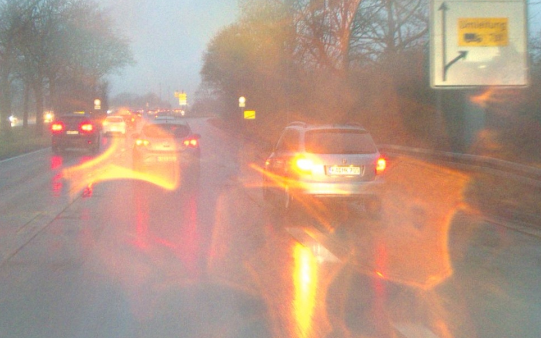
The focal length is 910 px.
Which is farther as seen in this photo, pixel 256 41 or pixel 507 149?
pixel 256 41

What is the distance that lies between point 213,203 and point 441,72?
20.4 feet

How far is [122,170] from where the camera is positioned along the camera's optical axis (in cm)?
2224

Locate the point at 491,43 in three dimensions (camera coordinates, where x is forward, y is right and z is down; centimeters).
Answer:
(2216, 529, -288)

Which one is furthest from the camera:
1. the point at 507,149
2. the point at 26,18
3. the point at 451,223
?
the point at 26,18

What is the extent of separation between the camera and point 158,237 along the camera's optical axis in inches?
854

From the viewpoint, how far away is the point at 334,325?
1443 centimetres

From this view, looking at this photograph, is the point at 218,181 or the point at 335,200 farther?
the point at 218,181

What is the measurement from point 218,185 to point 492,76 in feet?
23.0

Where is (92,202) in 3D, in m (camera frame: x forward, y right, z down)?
(21.31, -4.22, 0.77)

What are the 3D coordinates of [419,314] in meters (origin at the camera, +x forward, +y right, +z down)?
(22.06, 3.51, 3.26)

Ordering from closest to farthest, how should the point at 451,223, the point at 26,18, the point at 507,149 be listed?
the point at 451,223, the point at 507,149, the point at 26,18

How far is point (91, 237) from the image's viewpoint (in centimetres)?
2132

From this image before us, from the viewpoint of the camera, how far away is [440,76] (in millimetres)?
22048

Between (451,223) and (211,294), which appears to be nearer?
(451,223)

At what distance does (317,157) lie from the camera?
1448cm

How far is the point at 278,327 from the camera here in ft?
70.9

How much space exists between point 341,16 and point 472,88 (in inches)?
140

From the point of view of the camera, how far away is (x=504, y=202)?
634 inches

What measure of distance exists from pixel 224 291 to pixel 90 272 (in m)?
3.18

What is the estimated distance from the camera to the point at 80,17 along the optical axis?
21.1 meters

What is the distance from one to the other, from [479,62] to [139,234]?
355 inches

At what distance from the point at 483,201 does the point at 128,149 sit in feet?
28.9
